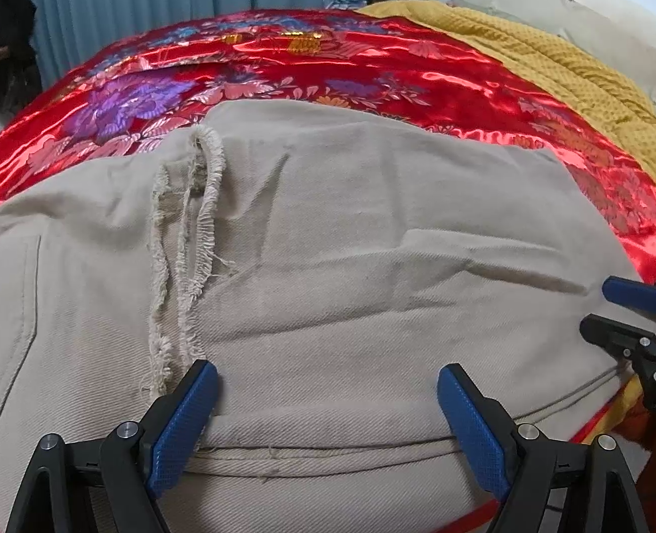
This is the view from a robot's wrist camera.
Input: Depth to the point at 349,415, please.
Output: About 9.7cm.
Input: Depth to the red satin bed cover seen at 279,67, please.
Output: About 33.3cm.
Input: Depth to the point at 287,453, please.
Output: About 8.9cm.
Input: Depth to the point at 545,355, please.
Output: About 11.5cm.
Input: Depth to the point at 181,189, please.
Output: About 14.4cm.
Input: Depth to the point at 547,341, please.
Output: About 12.0cm.
